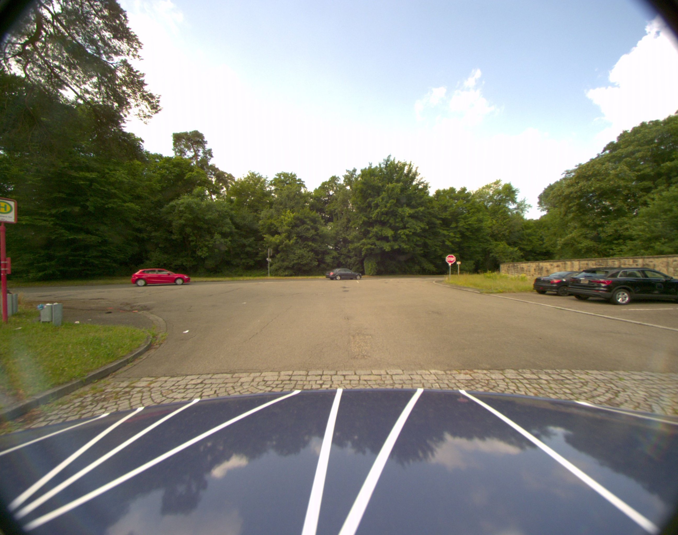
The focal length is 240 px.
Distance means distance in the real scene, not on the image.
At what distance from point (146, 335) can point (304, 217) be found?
34.3 metres

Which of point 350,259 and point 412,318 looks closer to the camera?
point 412,318

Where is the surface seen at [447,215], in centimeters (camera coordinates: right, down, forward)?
(1878, -967, 4185)

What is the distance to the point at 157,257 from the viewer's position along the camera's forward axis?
30995mm

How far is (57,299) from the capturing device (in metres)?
13.7

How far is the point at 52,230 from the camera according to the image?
2021cm

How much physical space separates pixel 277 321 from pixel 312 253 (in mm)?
30044

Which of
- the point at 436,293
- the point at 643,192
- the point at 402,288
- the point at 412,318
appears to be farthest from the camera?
the point at 643,192

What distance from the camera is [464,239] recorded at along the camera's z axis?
44.9m

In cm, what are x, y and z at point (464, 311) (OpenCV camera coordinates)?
(469, 155, 899)

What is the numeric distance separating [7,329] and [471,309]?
46.7 feet

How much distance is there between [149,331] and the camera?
6705 mm

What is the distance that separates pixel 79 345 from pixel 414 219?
3665 cm

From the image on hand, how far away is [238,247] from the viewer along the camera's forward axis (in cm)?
4310

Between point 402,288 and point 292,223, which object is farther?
point 292,223

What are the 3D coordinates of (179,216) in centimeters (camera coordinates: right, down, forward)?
(-2035, -675, 3019)

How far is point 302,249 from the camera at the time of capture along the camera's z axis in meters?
37.6

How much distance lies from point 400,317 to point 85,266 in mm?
30906

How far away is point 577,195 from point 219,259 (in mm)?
54162

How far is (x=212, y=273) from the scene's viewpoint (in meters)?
36.1

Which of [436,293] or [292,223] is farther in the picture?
[292,223]

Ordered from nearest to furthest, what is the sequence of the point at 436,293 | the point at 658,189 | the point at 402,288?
1. the point at 436,293
2. the point at 402,288
3. the point at 658,189

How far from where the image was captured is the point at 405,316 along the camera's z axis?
25.7 ft
